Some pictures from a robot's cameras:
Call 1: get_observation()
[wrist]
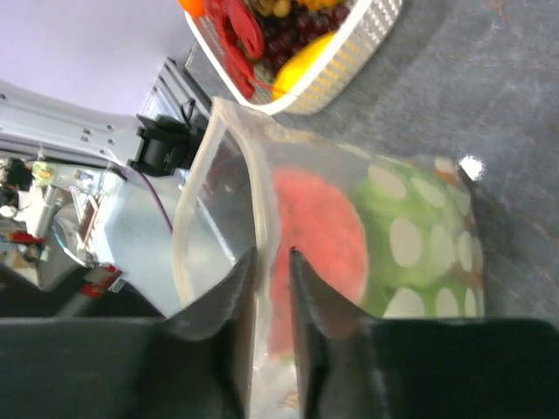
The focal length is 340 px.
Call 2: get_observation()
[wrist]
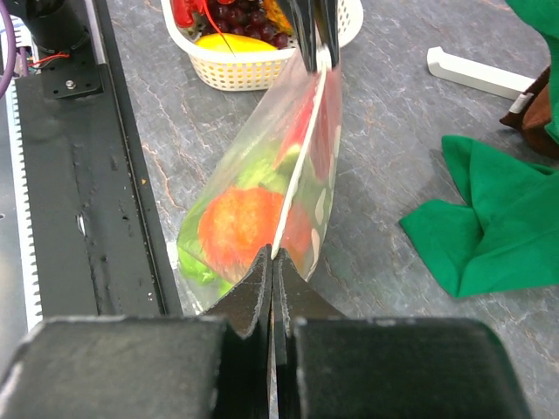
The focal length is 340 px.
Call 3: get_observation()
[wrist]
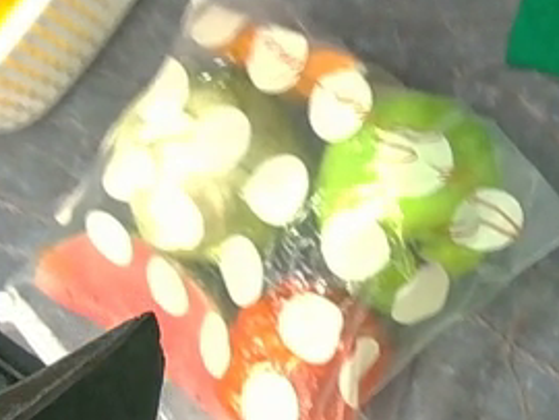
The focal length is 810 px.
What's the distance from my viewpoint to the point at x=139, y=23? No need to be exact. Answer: Looks like 515 millimetres.
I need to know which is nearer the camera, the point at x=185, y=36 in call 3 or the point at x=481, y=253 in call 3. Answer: The point at x=481, y=253 in call 3 sits closer.
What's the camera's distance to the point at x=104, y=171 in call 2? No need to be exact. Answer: I'd say 409 millimetres.
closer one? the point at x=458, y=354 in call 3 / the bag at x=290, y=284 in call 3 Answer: The bag at x=290, y=284 in call 3 is nearer the lens.
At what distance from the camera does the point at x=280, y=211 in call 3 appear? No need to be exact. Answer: Roughly 326 millimetres.
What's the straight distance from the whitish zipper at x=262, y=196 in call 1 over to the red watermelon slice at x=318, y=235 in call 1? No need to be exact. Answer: Best guess: 42 millimetres.
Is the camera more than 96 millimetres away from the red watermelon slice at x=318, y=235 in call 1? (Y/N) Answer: Y
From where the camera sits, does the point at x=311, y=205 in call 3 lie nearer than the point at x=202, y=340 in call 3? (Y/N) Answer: Y
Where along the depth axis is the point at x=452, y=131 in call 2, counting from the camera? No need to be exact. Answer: Approximately 471 millimetres.
